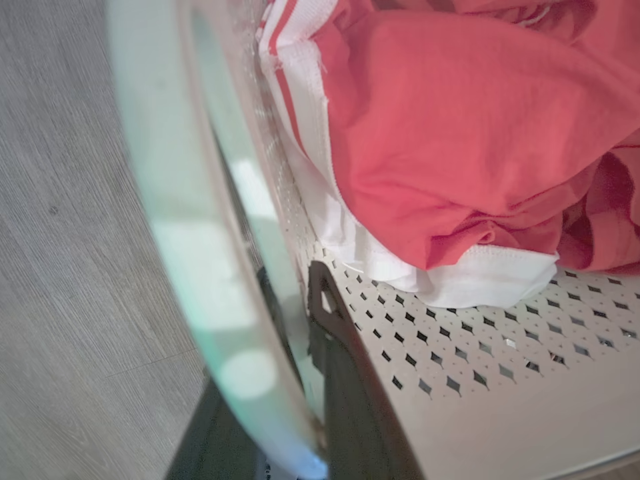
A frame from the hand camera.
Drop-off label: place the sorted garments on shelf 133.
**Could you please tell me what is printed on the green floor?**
The floor is actually grey, with a plain wood-grain look.

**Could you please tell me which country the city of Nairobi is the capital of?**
Nairobi is the capital of Kenya.

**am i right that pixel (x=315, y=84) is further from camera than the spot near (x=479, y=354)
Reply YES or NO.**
NO.

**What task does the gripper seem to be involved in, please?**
It seems to be handling laundry at a basket.

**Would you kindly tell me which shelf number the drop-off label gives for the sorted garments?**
The label says the sorted garments go on shelf 133.

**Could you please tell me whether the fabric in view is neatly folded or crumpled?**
The fabric is crumpled rather than neatly folded.

